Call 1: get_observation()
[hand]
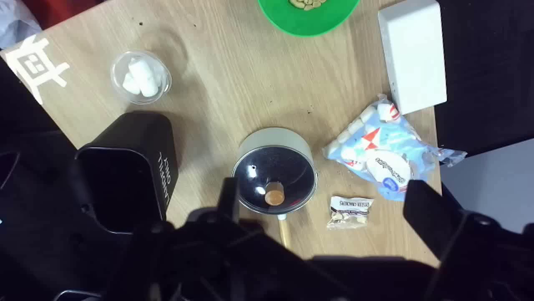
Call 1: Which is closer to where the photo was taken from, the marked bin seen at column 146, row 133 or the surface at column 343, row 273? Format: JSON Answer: {"value": "surface at column 343, row 273"}
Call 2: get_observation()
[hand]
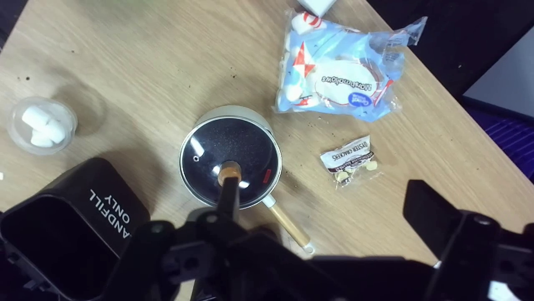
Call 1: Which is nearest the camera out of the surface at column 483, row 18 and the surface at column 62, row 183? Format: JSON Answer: {"value": "surface at column 483, row 18"}
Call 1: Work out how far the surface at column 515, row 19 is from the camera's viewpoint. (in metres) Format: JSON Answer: {"value_m": 1.27}
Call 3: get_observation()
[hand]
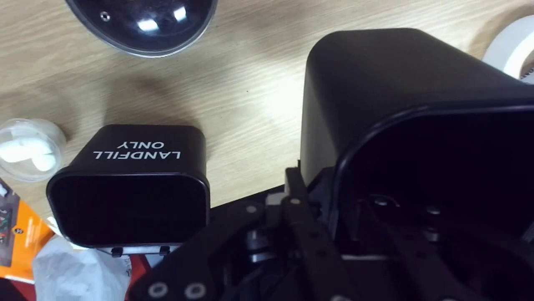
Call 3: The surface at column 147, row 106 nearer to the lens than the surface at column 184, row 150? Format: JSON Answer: {"value": false}
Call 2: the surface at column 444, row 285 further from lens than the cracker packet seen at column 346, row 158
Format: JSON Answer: {"value": false}
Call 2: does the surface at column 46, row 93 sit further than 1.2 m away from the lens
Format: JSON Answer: {"value": false}
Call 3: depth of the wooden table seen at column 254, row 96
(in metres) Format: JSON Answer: {"value_m": 0.50}
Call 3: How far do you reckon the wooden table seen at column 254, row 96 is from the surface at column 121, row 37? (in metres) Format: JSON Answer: {"value_m": 0.21}
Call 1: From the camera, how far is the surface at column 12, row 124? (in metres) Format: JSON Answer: {"value_m": 1.28}
